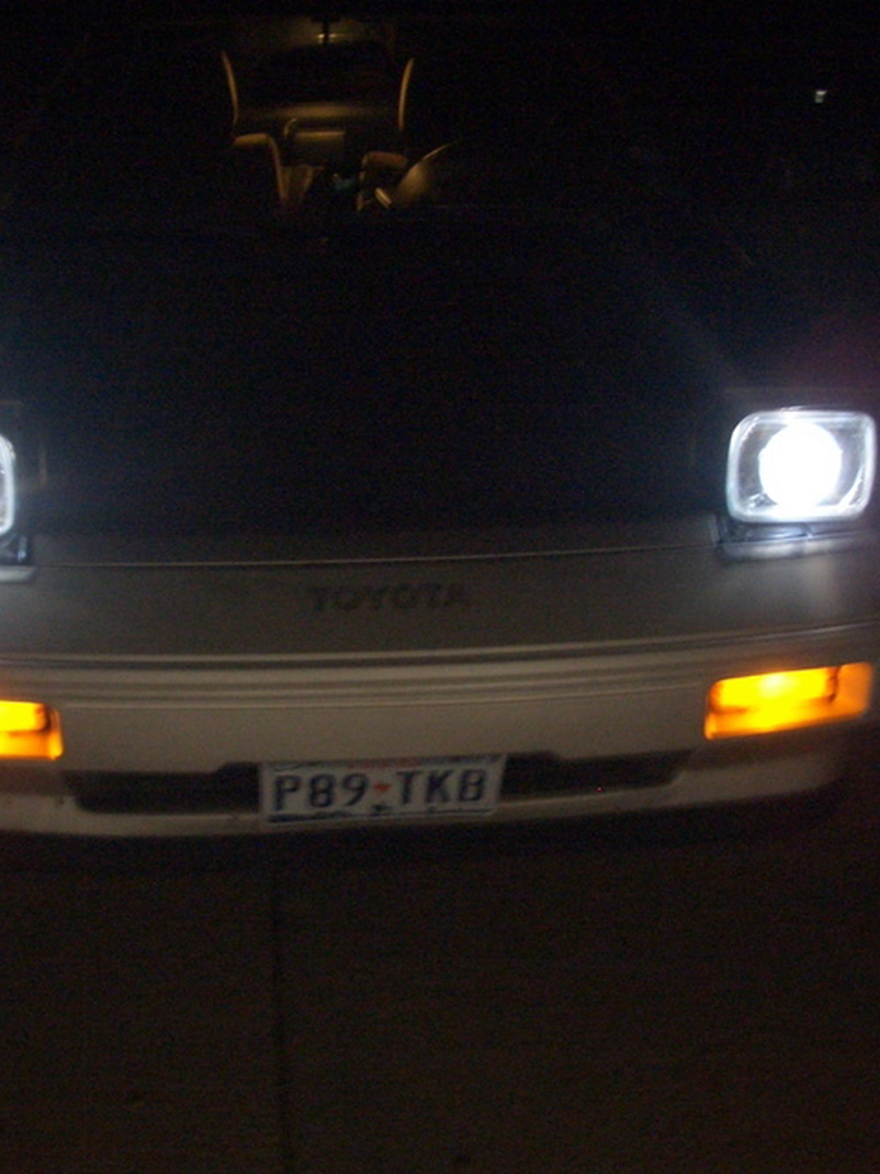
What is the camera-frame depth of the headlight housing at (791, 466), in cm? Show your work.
Opposite edges: (726, 466), (875, 466)
Real size across the line of sight ≈ 20.2 cm
Apparent size = 875 − 726 = 149 px
Focal length ≈ 1580 px
Distance from the camera = focal length × real size ÷ apparent size = 1580 × 20.2 ÷ 149 = 214.2 cm
